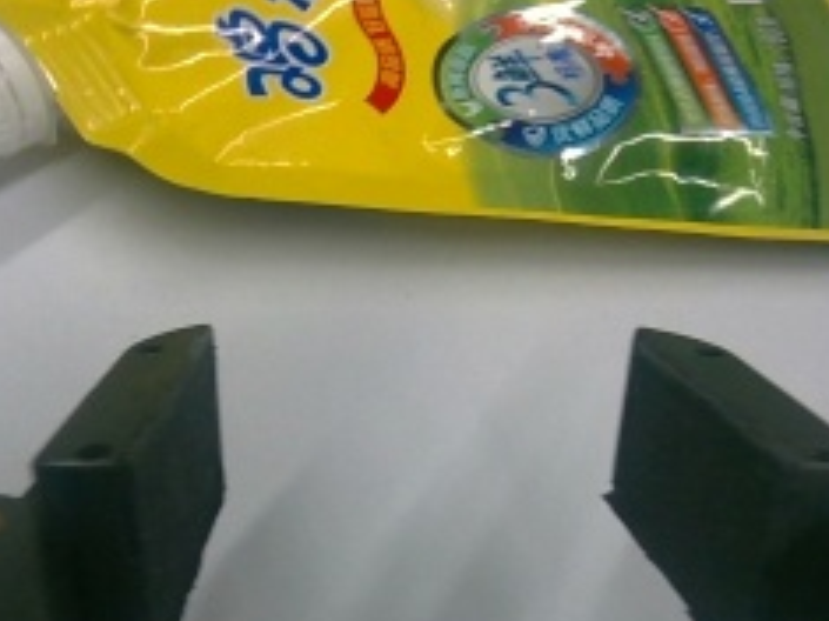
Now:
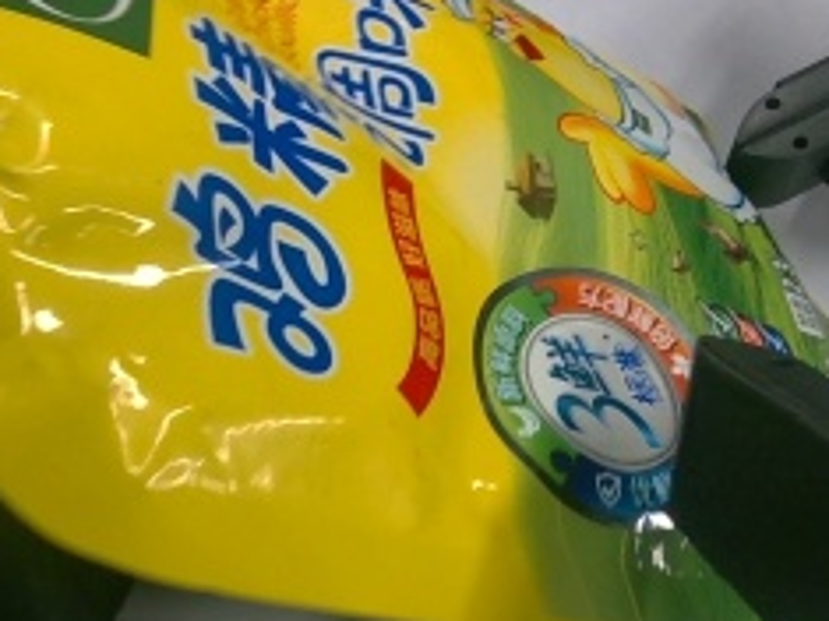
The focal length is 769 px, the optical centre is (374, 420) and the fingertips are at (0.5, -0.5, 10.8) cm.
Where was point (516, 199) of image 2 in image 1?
out of view
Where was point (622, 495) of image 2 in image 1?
[546, 138]
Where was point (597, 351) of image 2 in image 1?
[533, 55]
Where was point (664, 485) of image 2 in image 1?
[581, 127]
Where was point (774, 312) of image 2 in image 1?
out of view
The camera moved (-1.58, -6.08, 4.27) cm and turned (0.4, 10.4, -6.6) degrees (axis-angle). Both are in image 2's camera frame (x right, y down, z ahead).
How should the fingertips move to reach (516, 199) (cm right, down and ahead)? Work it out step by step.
Same point in image 1: out of view, so can't triangulate
Depth by eye ≈ 12.0 cm
Right of the camera = (x - centre x) * depth / focal length = (516 - 374) * 12.0 / 769 = 2.2 cm
Down from the camera = (y - centre y) * depth / focal length = (199 - 420) * 12.0 / 769 = -3.4 cm
Offset = (right, down, depth) - fingertips = (2.2, -3.4, 12.0) - (0.5, -0.5, 10.8) = (1.7, -2.9, 1.2) cm
Is that point where the fingertips would close? no
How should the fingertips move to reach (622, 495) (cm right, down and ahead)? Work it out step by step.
Same point in image 1: (546, 138)
Lens distortion: small
With the camera's turn undone = (546, 138) rotated by (-0.4, -10.4, 6.6) degrees = (433, 165)
Parallax in y = 165 - 495 = -330 px
Pixels from centre = 165 - 420 = -255 px
Depth = (focal length * move down - pixels from centre * move ahead) / parallax = (769 * (-6.08) - (-255) * 4.27) / (-330) = (-4675.52 - (-1088.85)) / (-330) = -3586.67 / (-330) = 10.9 cm
Right of the camera = (x - centre x) * depth / focal length = (622 - 374) * 10.9 / 769 = 3.5 cm
Down from the camera = (y - centre y) * depth / focal length = (495 - 420) * 10.9 / 769 = 1.1 cm
Offset = (right, down, depth) - fingertips = (3.5, 1.1, 10.9) - (0.5, -0.5, 10.8) = (3.0, 1.6, 0.1) cm
Is that point where the fingertips would close? maybe
